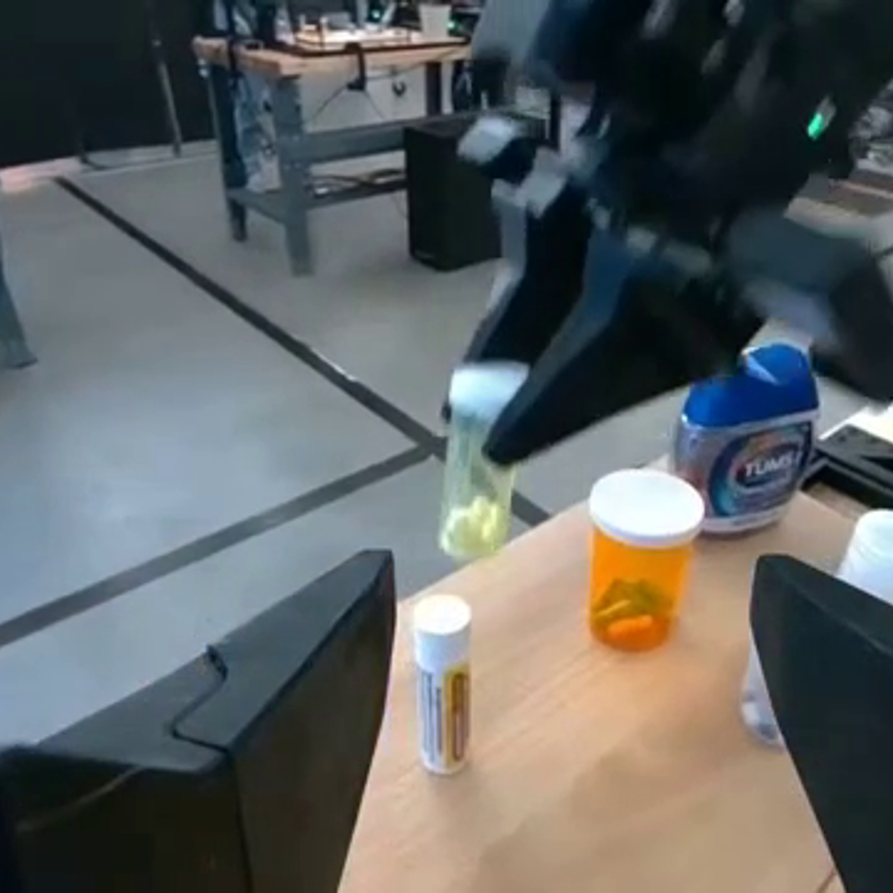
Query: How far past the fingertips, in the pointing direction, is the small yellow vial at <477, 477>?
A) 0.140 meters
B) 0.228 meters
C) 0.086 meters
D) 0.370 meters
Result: A
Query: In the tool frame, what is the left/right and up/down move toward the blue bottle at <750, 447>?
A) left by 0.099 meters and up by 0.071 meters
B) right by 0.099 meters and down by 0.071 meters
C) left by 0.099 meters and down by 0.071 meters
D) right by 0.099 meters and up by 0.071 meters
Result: B
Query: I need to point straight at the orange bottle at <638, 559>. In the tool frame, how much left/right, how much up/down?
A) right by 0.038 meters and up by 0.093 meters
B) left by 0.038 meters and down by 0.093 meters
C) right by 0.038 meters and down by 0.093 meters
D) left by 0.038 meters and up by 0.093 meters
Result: C
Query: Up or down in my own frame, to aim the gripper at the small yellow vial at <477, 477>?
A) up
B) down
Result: B
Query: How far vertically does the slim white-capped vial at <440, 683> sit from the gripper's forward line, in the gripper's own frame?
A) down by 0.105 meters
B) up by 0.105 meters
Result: A
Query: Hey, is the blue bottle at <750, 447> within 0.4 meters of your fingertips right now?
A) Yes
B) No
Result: A
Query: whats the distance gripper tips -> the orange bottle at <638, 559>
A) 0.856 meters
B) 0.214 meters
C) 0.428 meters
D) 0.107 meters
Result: B
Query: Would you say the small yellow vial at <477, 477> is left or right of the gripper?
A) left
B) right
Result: A
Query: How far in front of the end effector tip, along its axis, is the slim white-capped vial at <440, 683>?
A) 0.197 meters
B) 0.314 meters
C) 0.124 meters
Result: C
